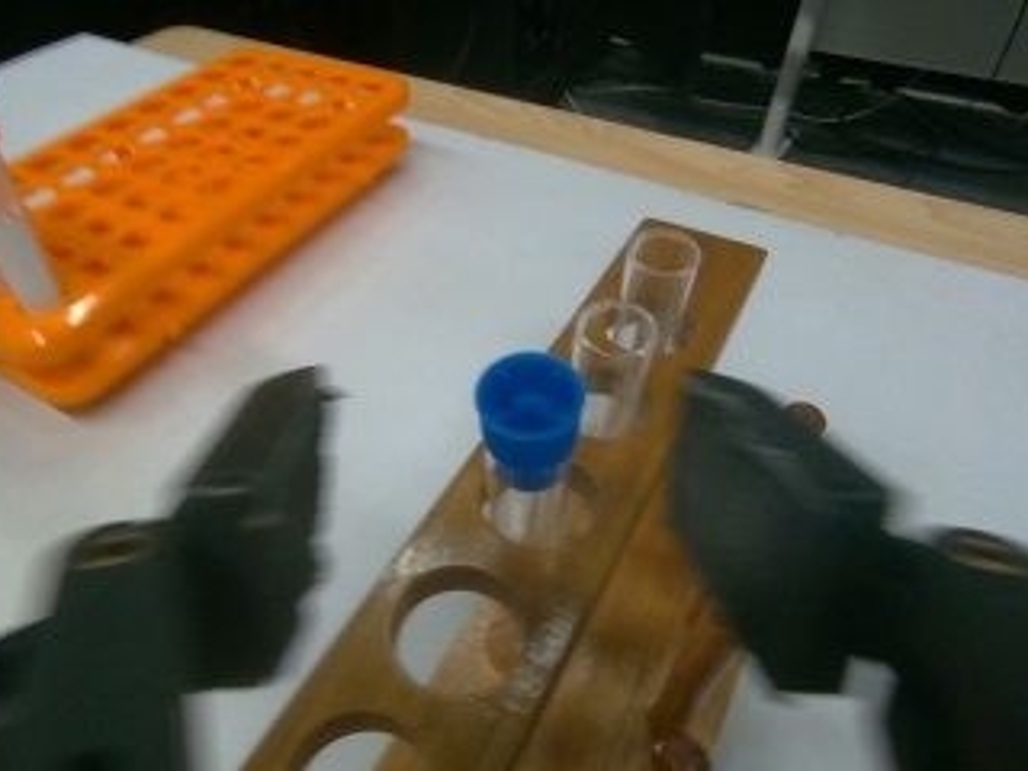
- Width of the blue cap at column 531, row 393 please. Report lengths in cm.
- 1.4 cm
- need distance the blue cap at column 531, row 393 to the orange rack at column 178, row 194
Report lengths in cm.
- 24.3 cm
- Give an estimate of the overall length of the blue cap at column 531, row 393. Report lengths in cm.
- 2.1 cm
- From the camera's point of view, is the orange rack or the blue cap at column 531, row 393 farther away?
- The orange rack
